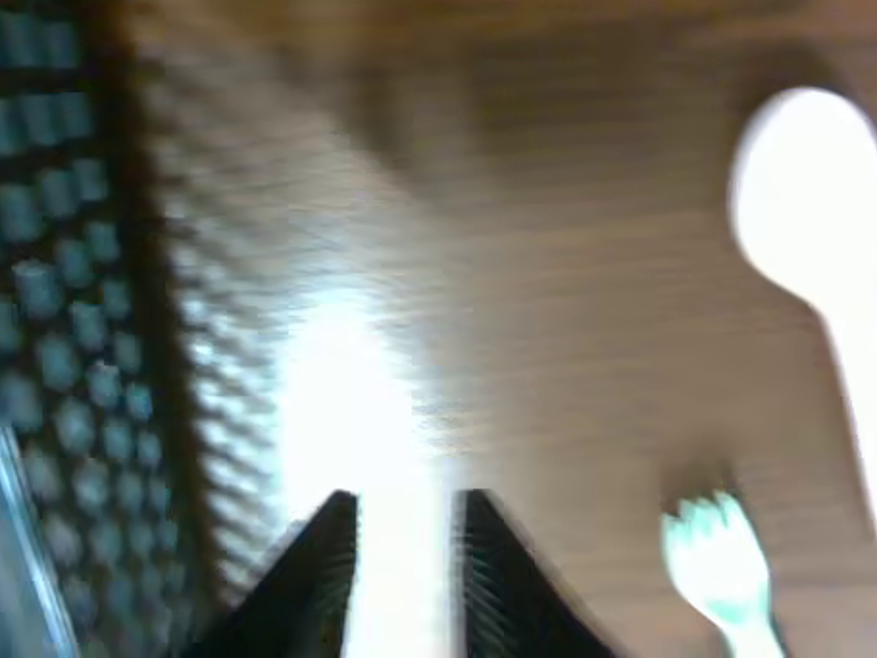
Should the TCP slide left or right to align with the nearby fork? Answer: Right.
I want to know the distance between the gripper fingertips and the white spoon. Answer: 5.3 in.
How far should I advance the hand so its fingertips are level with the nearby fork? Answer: 2.7 in.
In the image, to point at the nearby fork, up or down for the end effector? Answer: Down.
